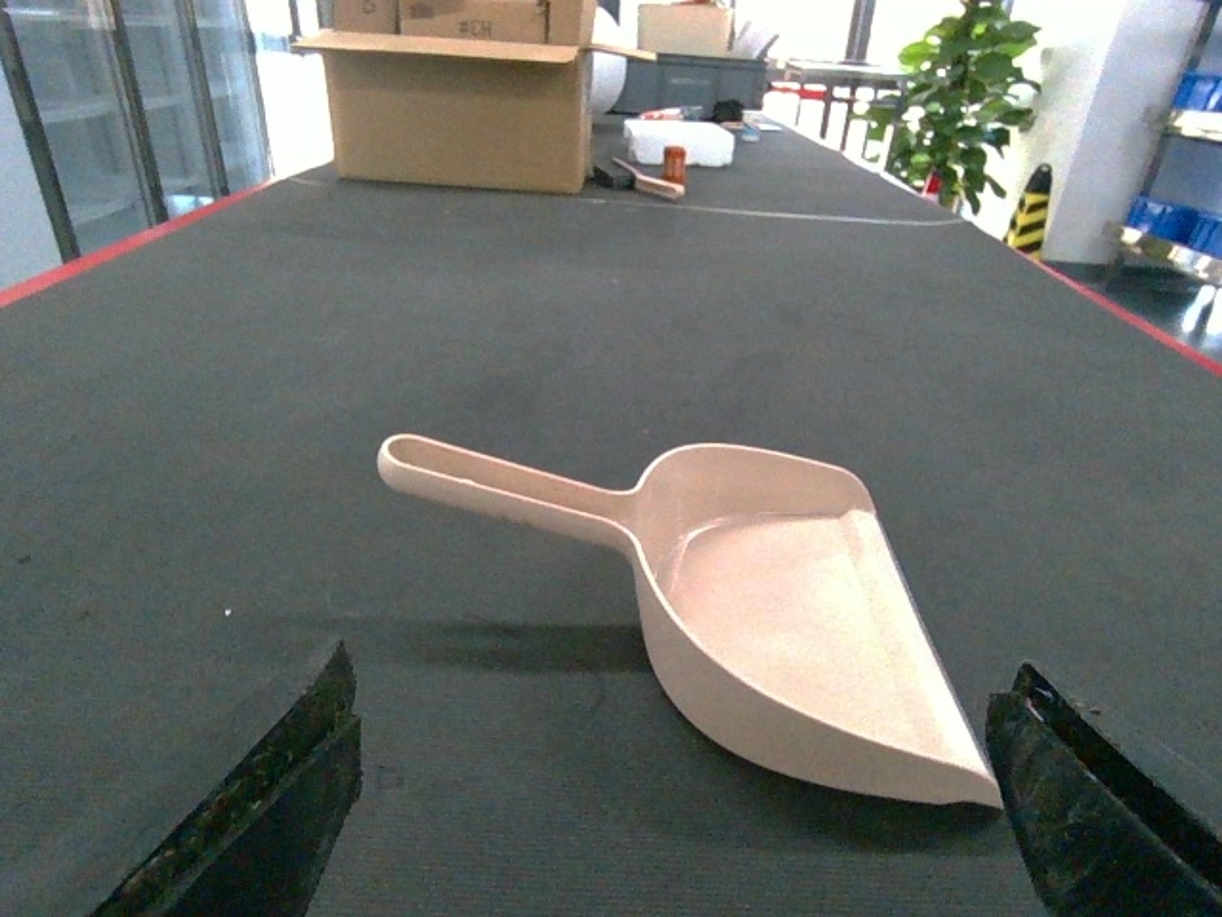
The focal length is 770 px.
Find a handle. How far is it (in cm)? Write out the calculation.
Pixel: (430, 469)
Endpoints: (378, 455), (618, 519)
Size in pixels = √((618 − 378)² + (519 − 455)²) = 248 px
Actual size ≈ 12.2 cm
Distance from the camera = focal length × actual size / size in pixels = 770 × 12.2 / 248 = 37.9 cm
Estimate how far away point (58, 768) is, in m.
0.311
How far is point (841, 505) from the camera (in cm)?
51.3
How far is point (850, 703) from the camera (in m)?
0.362
